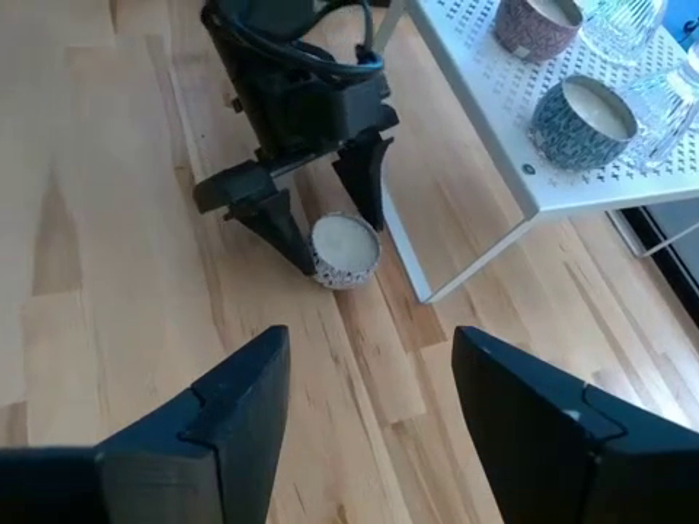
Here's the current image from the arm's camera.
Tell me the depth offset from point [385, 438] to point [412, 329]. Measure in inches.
~2.1 inches
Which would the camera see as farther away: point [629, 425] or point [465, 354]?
Point [465, 354]
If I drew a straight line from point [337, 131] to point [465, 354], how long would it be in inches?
~9.9 inches
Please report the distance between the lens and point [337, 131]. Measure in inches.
~12.7 inches
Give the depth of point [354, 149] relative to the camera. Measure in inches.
~15.7 inches
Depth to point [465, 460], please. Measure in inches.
~14.2 inches
